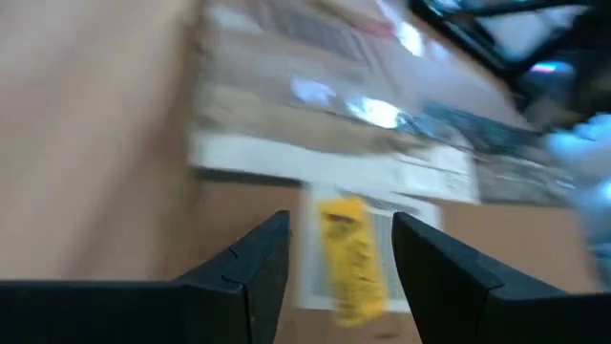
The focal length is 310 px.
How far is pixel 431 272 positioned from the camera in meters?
0.075

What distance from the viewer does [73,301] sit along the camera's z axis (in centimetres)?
3.5

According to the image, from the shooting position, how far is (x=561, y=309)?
0.039 meters

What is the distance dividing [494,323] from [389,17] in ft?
1.844

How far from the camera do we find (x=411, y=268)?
0.086 m

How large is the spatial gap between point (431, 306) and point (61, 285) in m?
0.075

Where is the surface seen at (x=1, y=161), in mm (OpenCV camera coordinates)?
(-182, -8, 181)

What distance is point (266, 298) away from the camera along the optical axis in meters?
0.071

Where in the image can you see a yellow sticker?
[348, 258]

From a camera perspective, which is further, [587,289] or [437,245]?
[587,289]

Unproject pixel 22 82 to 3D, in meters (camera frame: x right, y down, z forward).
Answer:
(-0.196, -0.063, 0.210)

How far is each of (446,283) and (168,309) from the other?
2.28 inches

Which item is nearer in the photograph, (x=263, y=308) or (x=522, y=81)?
(x=263, y=308)

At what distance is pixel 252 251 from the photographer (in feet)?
0.241

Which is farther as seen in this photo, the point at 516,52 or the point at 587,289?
the point at 516,52

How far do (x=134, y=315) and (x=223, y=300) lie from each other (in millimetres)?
14

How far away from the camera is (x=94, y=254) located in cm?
18.8

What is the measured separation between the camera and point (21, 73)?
21.3cm
